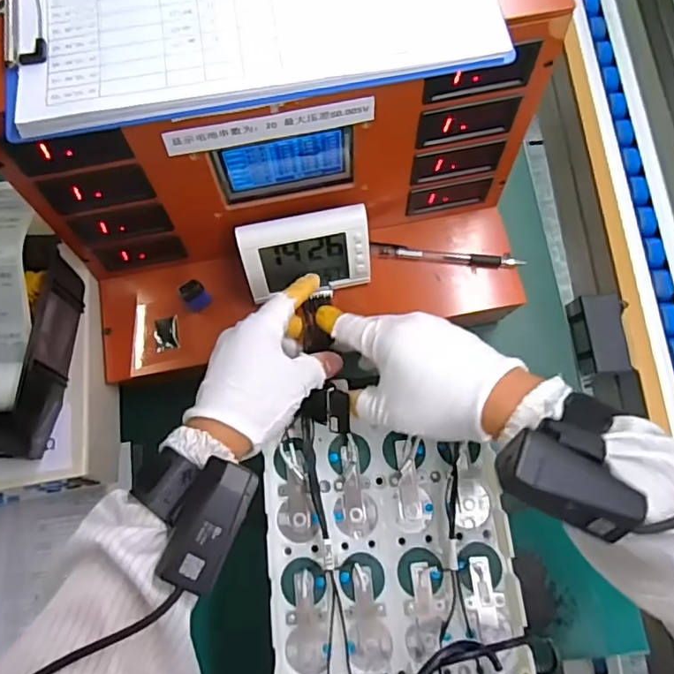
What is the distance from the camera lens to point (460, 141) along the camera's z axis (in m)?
0.45

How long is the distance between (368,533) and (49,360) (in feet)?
0.98

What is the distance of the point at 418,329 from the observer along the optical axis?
1.236ft

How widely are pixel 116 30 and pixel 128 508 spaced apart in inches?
11.88

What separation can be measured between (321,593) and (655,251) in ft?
1.65

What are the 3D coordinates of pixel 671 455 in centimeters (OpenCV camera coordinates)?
(18.3, 6.3, 32.6)

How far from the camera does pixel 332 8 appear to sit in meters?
0.33

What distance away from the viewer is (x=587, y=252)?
658mm

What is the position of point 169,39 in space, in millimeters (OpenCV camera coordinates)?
(-106, -187, 327)

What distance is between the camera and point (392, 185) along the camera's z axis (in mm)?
536

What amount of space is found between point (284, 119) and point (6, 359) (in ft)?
1.04

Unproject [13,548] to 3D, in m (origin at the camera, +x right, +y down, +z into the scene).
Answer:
(-0.326, 0.209, 0.575)

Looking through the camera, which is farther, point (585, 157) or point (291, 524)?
point (585, 157)

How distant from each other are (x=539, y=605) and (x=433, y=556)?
0.21 meters

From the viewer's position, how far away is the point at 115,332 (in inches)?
21.03

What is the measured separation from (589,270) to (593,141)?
149 millimetres

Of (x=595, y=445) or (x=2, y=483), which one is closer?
(x=595, y=445)

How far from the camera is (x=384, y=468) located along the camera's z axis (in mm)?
447

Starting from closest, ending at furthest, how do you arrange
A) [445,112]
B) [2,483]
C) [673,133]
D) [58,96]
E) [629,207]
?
[58,96] → [445,112] → [2,483] → [629,207] → [673,133]

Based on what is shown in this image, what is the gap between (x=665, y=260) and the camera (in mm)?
629

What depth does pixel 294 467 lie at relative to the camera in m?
0.44

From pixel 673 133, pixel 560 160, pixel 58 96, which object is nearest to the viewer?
pixel 58 96

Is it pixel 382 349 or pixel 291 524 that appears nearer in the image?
pixel 382 349
